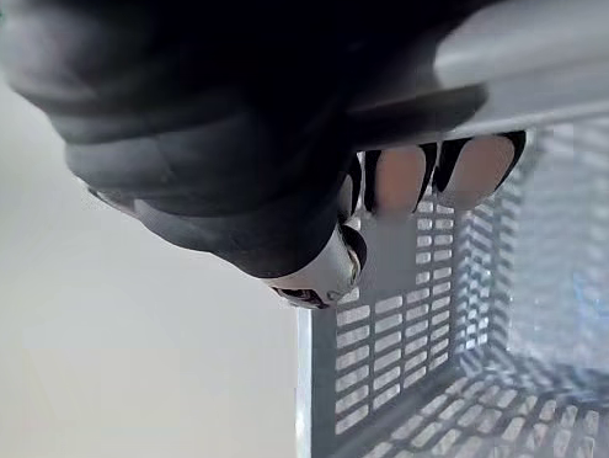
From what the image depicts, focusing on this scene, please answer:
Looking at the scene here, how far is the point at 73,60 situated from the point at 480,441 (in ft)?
0.98

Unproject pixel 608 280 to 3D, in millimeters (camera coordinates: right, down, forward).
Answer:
(236, 39, 272)

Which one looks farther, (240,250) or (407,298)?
(407,298)

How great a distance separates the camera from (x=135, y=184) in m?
0.06

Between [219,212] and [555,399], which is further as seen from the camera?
[555,399]

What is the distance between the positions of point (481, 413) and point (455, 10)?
0.979ft

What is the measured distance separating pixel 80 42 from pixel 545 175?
35.8 cm

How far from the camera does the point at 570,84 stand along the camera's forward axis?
5.6 cm

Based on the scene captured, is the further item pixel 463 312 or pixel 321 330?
pixel 463 312

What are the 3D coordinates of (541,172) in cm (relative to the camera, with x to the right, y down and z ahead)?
(20.6, -4.9, 31.6)

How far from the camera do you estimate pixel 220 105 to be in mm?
52

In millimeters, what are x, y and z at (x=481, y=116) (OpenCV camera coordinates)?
(31, -20, 65)

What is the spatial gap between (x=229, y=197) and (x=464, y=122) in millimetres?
44

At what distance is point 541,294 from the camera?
306 millimetres

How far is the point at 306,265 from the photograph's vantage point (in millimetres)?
91

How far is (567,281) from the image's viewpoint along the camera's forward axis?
0.29 metres

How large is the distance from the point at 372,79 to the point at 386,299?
23.1 cm

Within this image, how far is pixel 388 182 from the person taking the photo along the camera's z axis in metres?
0.09

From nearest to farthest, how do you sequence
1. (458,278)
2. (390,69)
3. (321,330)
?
1. (390,69)
2. (321,330)
3. (458,278)

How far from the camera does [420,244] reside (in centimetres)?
30.0

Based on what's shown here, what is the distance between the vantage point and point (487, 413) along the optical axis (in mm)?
269

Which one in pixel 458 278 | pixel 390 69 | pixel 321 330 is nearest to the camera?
pixel 390 69

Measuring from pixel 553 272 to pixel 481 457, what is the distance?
16.4 centimetres
